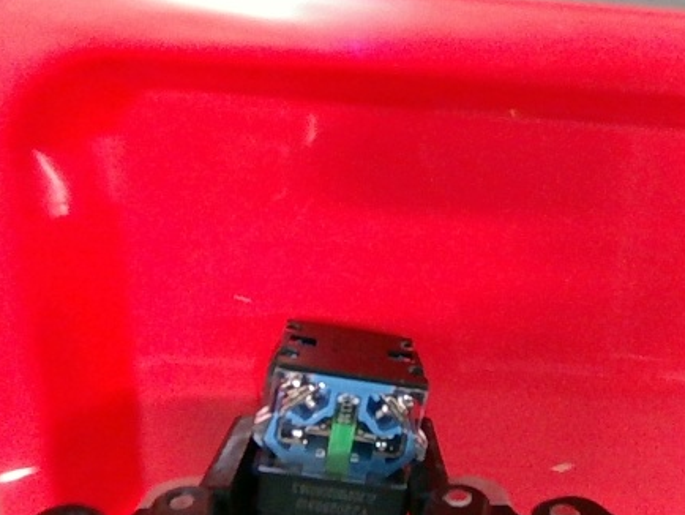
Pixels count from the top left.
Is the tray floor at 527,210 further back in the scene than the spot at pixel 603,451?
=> No.
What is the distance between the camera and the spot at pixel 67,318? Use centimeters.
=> 15.5 centimeters.
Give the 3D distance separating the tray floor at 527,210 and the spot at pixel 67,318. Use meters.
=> 0.116 meters.
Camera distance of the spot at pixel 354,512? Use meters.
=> 0.122 meters.
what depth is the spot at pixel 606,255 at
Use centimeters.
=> 14.9 centimeters.
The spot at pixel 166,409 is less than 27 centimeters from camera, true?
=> Yes.
